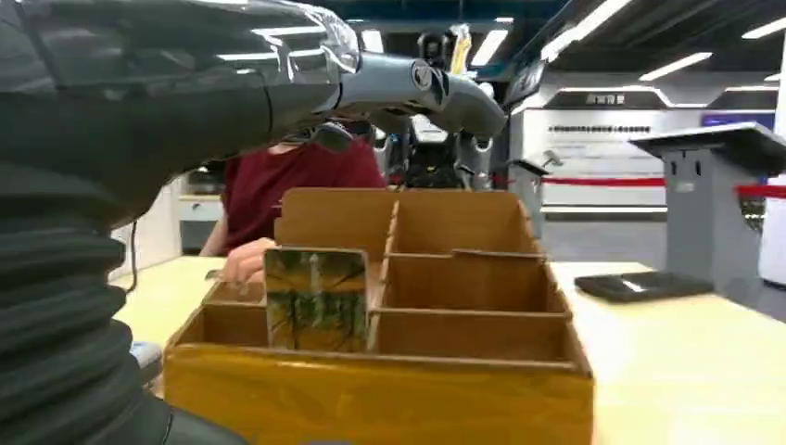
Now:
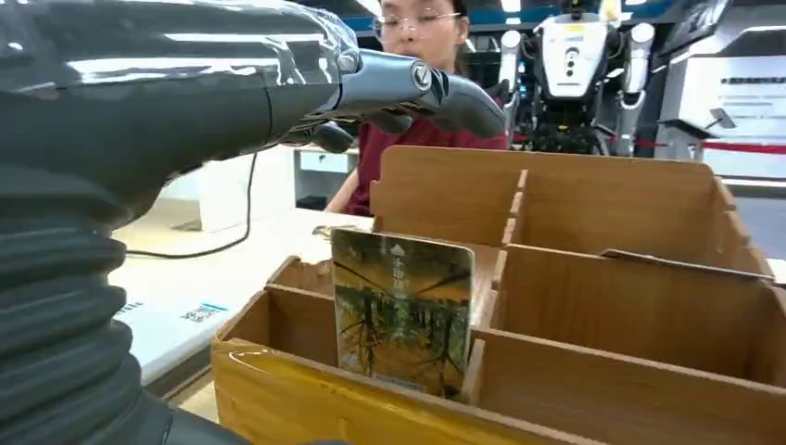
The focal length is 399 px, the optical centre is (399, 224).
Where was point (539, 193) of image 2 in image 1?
[409, 217]
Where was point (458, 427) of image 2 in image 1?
[366, 368]
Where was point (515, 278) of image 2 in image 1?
[395, 276]
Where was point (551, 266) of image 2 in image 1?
[419, 266]
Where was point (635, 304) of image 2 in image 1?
[474, 284]
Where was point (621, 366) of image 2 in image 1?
[463, 317]
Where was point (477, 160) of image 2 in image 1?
[361, 197]
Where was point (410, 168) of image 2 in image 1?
[307, 206]
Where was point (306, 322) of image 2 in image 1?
[238, 328]
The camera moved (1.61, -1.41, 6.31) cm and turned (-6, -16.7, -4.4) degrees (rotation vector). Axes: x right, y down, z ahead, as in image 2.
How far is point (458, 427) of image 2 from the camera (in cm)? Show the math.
In image 1: (366, 368)
Lens distortion: small
With the camera's turn undone = (366, 368) rotated by (6, 16.7, 4.4) degrees = (473, 325)
Shift in y = 325 - 427 = -102 px
Pixels from centre = 325 - 224 = 101 px
Depth = (focal length * move down - pixels from centre * move ahead) / shift = (399 * (-1.41) - 101 * 6.31) / (-102) = (-562.59 - 637.31) / (-102) = -1199.9 / (-102) = 11.8 cm
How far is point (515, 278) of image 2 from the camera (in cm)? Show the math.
In image 1: (395, 276)
Lens distortion: small
With the camera's turn undone = (395, 276) rotated by (6, 16.7, 4.4) degrees = (511, 239)
Shift in y = 239 - 278 = -39 px
Pixels from centre = 239 - 224 = 15 px
Depth = (focal length * move down - pixels from centre * move ahead) / shift = (399 * (-1.41) - 15 * 6.31) / (-39) = (-562.59 - 94.65) / (-39) = -657.24 / (-39) = 16.9 cm
